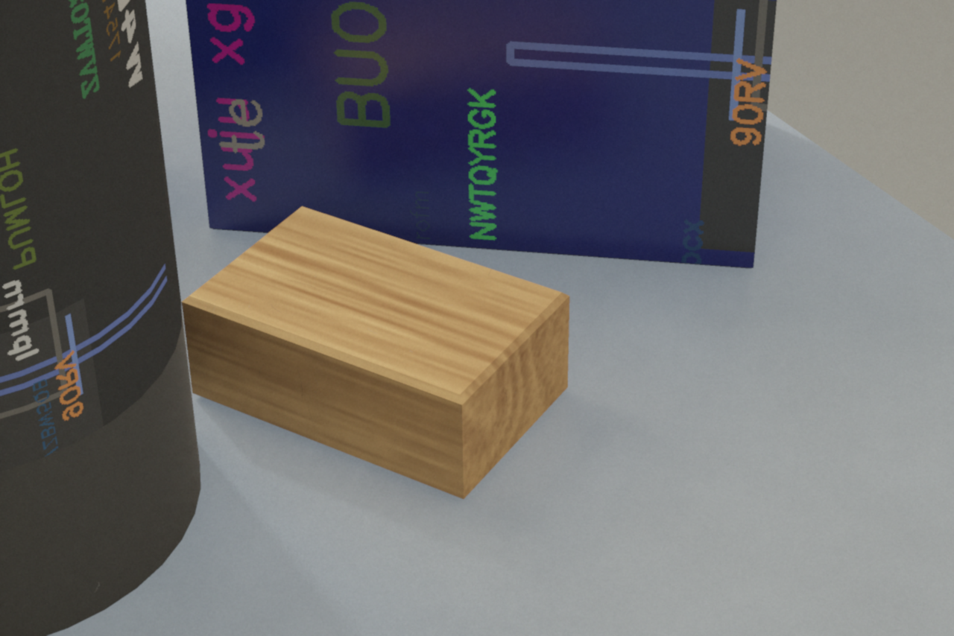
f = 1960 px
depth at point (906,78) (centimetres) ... 242
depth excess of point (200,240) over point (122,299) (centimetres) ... 13
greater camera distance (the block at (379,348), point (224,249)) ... point (224,249)
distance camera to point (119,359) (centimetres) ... 34
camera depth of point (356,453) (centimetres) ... 40
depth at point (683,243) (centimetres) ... 45
